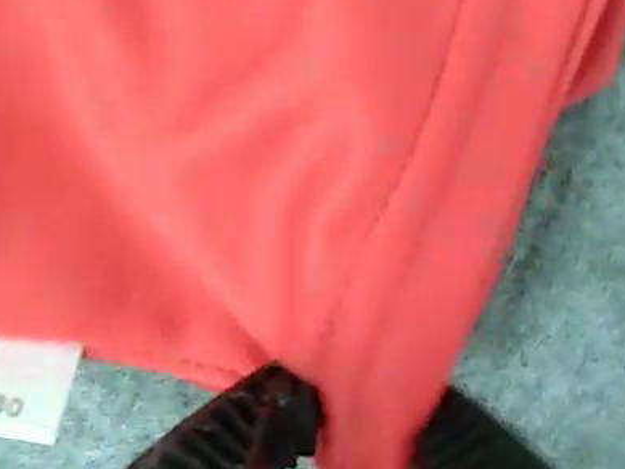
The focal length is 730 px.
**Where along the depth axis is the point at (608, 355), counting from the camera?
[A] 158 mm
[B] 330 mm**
[A] 158 mm

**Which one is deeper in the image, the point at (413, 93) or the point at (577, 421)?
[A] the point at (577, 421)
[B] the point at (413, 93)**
[A] the point at (577, 421)

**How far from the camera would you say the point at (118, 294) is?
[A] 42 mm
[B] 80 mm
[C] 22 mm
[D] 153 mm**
[D] 153 mm

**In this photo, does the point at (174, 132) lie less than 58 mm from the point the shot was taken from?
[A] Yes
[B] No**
[B] No

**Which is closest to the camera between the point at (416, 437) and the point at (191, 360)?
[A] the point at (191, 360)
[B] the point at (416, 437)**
[B] the point at (416, 437)

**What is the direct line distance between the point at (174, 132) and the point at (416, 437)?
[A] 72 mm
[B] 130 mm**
[A] 72 mm

